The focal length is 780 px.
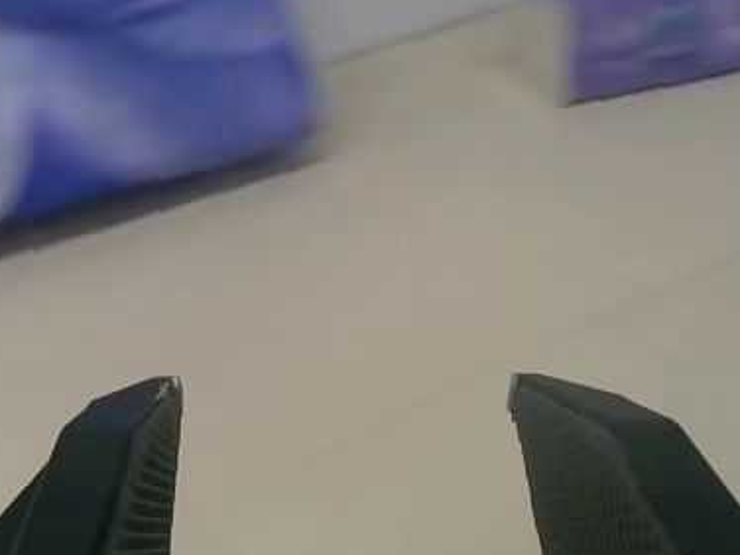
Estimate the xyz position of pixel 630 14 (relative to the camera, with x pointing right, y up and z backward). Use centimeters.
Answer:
(15.3, 15.5, -48.7)

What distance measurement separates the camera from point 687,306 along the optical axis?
0.302m

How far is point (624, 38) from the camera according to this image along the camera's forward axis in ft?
1.611

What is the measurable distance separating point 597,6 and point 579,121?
6.9 centimetres

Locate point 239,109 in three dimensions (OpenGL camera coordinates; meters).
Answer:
(-0.073, 0.093, -0.430)

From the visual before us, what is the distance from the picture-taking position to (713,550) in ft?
0.212

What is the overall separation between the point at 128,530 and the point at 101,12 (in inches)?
15.15

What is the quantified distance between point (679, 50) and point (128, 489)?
19.83 inches

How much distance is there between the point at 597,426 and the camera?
0.080m

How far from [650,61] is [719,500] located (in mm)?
474

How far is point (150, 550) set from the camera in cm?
7.4

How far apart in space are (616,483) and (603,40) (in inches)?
18.07

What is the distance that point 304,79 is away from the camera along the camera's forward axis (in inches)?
17.46

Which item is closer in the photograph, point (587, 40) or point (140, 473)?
point (140, 473)

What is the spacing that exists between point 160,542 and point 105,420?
0.015 meters

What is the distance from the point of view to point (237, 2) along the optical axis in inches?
16.74

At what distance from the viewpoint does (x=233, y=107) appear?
429 mm

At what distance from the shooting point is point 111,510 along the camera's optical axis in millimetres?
65

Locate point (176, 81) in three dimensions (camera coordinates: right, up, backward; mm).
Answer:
(-104, 105, -415)

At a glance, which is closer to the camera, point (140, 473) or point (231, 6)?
point (140, 473)
